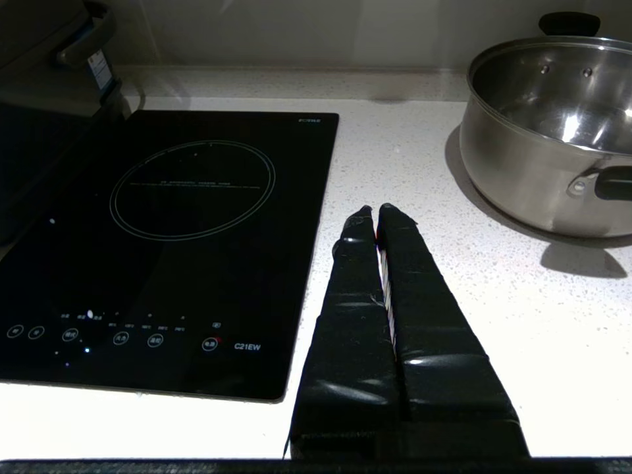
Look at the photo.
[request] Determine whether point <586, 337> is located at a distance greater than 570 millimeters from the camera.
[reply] no
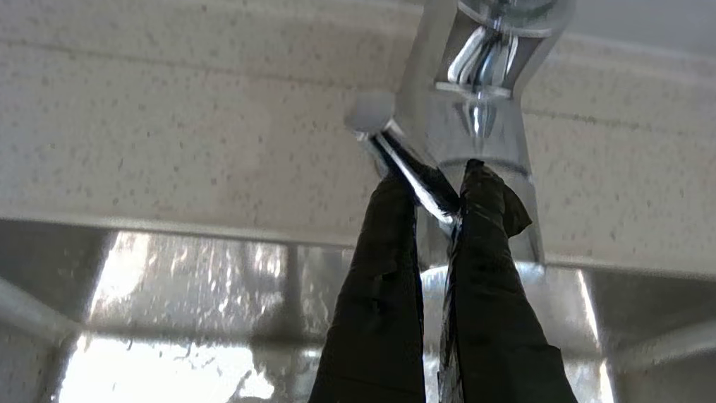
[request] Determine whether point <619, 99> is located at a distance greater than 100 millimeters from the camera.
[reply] yes
